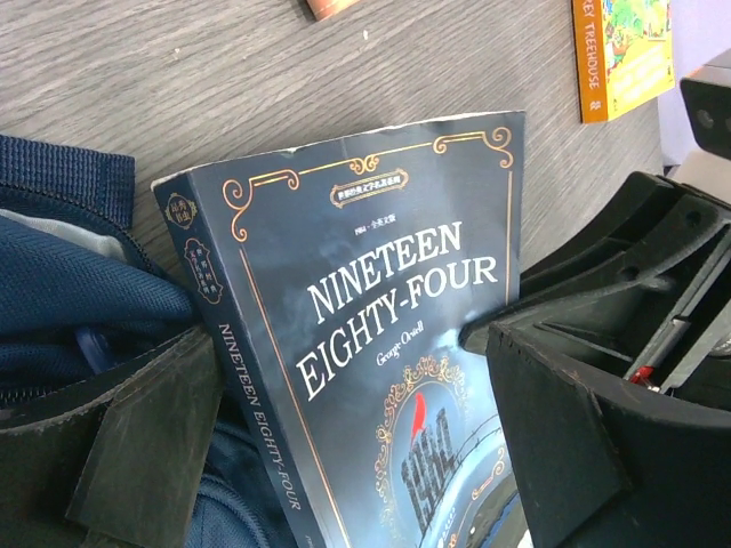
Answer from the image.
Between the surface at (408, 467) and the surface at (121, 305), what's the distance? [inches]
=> 5.1 inches
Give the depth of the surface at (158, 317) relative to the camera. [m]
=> 0.120 meters
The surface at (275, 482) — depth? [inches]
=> 5.8 inches
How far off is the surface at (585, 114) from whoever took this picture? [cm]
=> 35.7 centimeters
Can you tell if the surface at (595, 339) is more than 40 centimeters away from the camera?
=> no
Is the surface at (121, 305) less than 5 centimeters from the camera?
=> no
